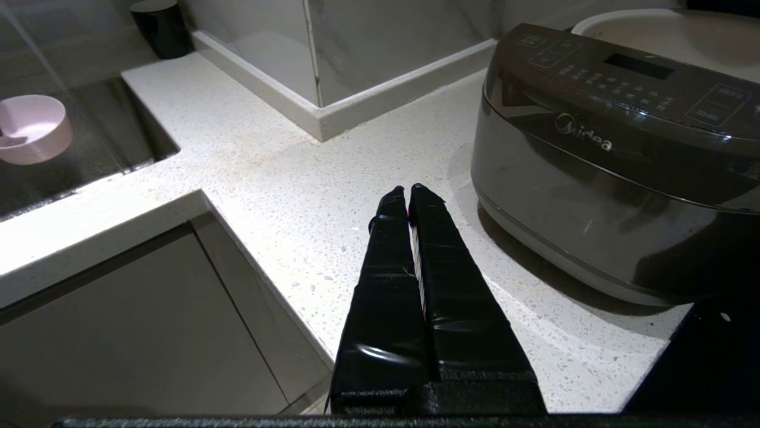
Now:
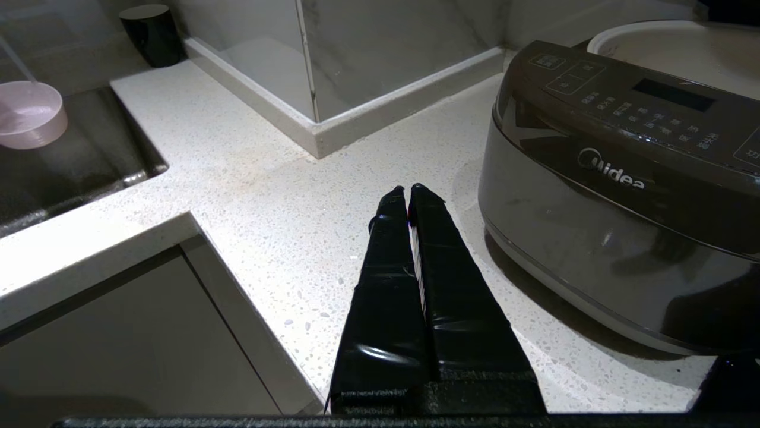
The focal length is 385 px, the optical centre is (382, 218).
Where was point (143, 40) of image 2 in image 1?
[153, 32]
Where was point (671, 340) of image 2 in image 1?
[647, 291]
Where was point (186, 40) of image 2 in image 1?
[194, 33]
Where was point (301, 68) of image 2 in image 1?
[306, 54]
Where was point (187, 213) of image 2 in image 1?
[199, 190]
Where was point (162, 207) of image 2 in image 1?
[175, 185]
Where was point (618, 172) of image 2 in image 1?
[590, 133]
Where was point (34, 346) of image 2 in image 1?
[56, 313]
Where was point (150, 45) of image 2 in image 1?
[159, 37]
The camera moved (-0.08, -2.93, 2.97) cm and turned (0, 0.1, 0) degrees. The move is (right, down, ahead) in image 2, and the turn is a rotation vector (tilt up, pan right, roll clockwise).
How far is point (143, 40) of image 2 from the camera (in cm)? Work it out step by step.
Same point in image 1: (153, 32)
Lens distortion: small
Corrected for the turn = (153, 32) rotated by (0, -0.1, 0) degrees = (152, 32)
Disparity in x = 152 - 143 = 9 px, too small to triangulate
Depth ≈ 72.9 cm
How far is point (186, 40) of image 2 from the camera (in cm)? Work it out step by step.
Same point in image 1: (194, 33)
Lens distortion: small
Corrected for the turn = (194, 33) rotated by (0, -0.1, 0) degrees = (193, 33)
Disparity in x = 193 - 186 = 7 px, too small to triangulate
Depth ≈ 76.4 cm
